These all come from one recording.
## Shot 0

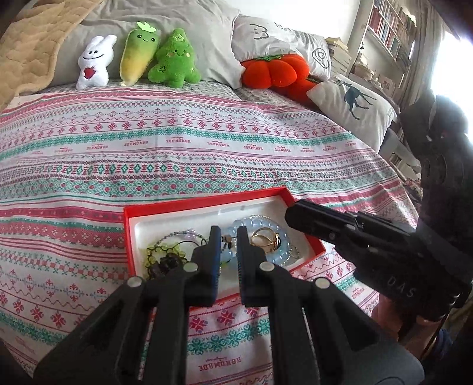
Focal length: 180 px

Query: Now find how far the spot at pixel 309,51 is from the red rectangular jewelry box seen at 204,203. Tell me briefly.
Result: Around 107.2 cm, point to point.
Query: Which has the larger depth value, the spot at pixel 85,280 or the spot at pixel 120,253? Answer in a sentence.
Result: The spot at pixel 120,253 lies farther out.
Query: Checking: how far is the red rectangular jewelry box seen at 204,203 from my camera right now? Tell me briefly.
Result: Approximately 17.3 cm.
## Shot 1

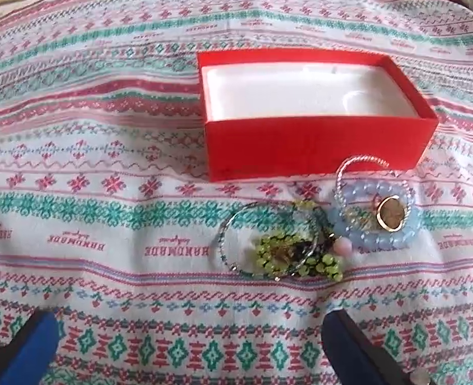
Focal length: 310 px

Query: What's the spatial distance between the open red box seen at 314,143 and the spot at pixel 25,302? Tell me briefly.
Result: Close to 21.7 cm.
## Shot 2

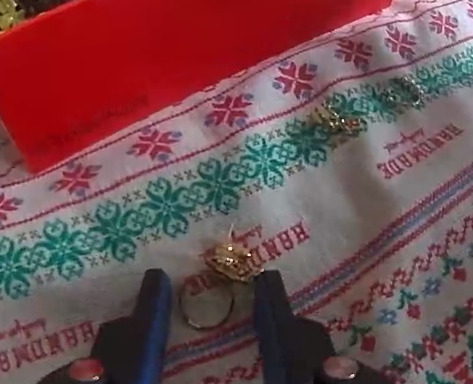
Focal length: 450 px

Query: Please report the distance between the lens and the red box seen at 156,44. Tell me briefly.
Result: Looks like 12.9 cm.
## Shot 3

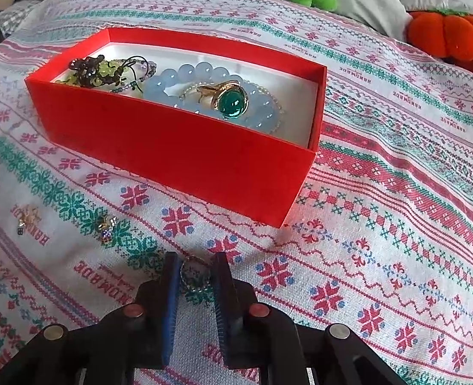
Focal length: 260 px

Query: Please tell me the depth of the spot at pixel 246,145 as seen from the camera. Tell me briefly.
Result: Around 10.7 cm.
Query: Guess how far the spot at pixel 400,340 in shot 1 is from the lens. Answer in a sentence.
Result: It's roughly 14.8 cm from the lens.
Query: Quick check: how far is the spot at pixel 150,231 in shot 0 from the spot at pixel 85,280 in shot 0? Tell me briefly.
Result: About 9.0 cm apart.
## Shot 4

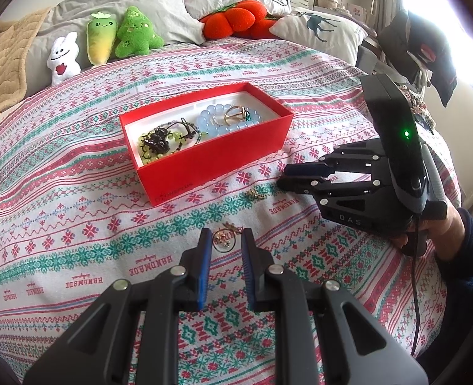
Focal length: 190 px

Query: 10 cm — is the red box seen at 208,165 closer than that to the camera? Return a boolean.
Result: false
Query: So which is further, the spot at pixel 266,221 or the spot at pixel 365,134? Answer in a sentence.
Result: The more distant is the spot at pixel 365,134.
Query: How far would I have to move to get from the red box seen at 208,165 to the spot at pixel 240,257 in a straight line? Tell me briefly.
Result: Around 8.9 cm.
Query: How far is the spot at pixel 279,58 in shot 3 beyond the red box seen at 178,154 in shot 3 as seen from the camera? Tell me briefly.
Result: About 3.4 cm further away.
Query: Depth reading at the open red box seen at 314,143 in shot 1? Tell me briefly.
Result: Roughly 20.7 cm from the viewpoint.
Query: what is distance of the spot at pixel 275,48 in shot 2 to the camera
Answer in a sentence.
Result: The camera is 16.6 cm from the spot at pixel 275,48 in shot 2.
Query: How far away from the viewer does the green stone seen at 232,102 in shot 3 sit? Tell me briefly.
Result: 13.1 cm or so.
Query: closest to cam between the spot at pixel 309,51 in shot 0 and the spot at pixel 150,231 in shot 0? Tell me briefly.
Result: The spot at pixel 150,231 in shot 0, it seems.
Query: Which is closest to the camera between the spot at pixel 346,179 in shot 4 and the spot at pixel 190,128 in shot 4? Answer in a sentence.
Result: The closer one is the spot at pixel 190,128 in shot 4.
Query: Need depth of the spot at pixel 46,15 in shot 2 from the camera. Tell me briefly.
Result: Maybe 9.9 cm.
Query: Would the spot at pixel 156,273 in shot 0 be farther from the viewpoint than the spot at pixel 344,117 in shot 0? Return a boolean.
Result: false
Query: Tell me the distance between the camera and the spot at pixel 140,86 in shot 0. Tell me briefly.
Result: Roughly 42.3 cm from the viewpoint.
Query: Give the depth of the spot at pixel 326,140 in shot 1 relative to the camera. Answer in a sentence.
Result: That's 20.5 cm.
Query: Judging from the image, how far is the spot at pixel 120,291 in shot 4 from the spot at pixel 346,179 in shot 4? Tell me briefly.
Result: Approximately 25.6 cm.
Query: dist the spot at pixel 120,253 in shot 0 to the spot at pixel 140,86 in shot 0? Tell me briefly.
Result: Best guess: 47.1 cm.
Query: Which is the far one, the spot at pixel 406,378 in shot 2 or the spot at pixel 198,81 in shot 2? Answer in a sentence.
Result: It would be the spot at pixel 198,81 in shot 2.
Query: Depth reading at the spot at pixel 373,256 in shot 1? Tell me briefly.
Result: Somewhere near 18.7 cm.
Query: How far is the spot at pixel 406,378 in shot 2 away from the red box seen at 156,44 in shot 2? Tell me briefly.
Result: approx 11.9 cm
